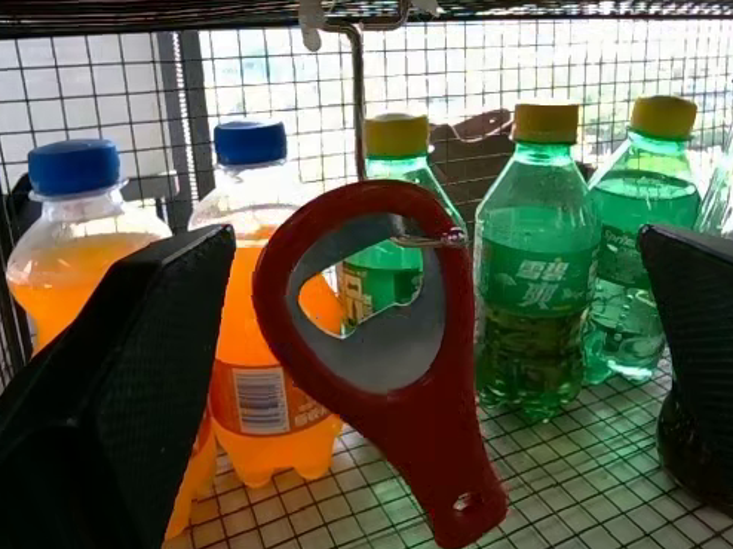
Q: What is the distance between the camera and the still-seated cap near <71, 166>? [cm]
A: ~20.5 cm
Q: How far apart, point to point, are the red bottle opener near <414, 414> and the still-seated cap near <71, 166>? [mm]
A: ~149 mm
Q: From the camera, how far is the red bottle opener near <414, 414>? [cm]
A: ~13.7 cm
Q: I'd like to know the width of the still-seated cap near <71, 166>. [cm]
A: ~2.0 cm
